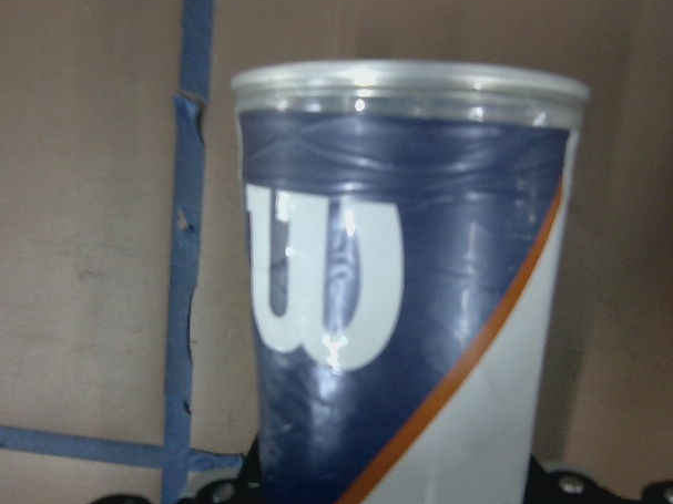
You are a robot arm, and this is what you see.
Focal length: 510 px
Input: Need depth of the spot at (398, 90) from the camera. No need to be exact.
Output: 9 centimeters
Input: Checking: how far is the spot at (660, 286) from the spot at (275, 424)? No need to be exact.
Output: 15 centimeters
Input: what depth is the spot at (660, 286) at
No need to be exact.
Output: 18 centimeters
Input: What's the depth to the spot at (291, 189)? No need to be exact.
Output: 9 centimeters
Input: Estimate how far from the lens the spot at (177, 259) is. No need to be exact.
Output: 18 centimeters
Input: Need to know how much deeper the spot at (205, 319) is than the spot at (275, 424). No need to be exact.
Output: 8 centimeters
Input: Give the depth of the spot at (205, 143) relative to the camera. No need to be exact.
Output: 17 centimeters
